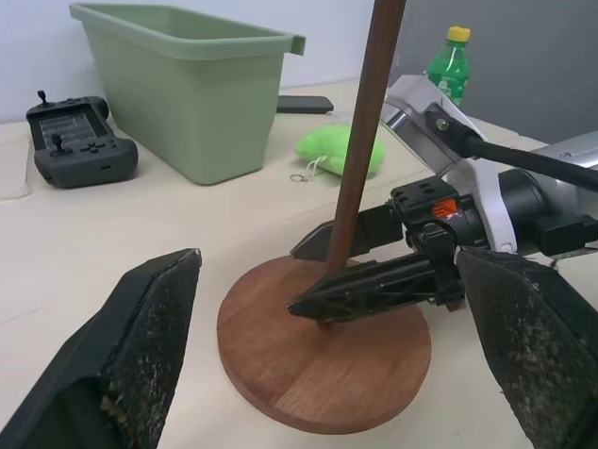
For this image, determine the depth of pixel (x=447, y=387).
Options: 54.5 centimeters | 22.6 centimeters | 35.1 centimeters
22.6 centimeters
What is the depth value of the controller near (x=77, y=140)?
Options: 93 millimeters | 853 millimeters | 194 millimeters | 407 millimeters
407 millimeters
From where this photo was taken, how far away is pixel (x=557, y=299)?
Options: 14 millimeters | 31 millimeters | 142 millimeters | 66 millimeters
66 millimeters
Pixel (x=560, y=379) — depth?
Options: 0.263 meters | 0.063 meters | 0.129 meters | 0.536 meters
0.063 meters
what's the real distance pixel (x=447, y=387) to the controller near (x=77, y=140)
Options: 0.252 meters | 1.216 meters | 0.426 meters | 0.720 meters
0.426 meters
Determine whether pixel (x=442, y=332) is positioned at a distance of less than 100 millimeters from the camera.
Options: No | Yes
No
